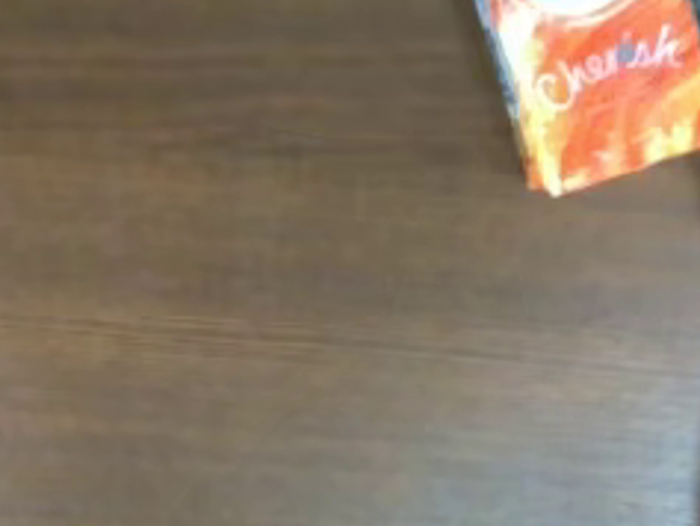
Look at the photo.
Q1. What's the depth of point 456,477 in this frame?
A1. 35.2 cm

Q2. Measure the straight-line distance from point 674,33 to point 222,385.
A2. 17.6 cm

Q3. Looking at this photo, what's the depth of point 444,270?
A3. 33.6 cm

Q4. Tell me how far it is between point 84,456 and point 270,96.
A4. 13.9 cm

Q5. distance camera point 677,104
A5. 31.3 cm

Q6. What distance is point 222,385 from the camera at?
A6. 33.0 cm

